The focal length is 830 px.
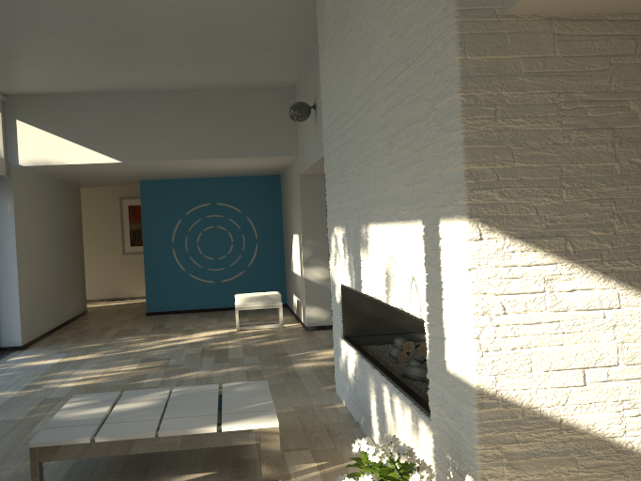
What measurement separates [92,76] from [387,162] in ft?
19.8

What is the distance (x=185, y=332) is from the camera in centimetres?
1104

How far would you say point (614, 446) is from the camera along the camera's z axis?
281 cm

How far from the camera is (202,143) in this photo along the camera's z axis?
10275 mm

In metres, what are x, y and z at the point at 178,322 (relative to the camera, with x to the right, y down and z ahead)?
(-2.09, 1.21, 12.28)

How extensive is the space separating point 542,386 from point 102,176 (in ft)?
33.9

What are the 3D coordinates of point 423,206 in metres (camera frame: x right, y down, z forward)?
(0.41, -0.14, 3.30)

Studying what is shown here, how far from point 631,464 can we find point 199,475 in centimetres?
240

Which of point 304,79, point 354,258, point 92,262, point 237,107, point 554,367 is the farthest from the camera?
point 92,262

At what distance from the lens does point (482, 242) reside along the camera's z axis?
2.75 meters

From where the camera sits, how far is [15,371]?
8431 mm

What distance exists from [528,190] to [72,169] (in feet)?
29.6

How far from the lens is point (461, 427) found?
2923 mm

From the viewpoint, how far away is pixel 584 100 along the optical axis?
278cm

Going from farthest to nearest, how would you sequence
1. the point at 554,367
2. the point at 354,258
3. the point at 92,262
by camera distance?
the point at 92,262
the point at 354,258
the point at 554,367

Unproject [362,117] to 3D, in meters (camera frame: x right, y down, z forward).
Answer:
(0.23, -0.68, 4.62)

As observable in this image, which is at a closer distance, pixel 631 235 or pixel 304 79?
pixel 631 235

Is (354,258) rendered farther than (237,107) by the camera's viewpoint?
No

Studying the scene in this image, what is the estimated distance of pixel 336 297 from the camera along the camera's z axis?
6102mm

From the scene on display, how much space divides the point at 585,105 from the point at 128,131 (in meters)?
8.12

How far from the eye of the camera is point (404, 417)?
3.88m

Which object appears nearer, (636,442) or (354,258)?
(636,442)

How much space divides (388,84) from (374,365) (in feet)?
5.45
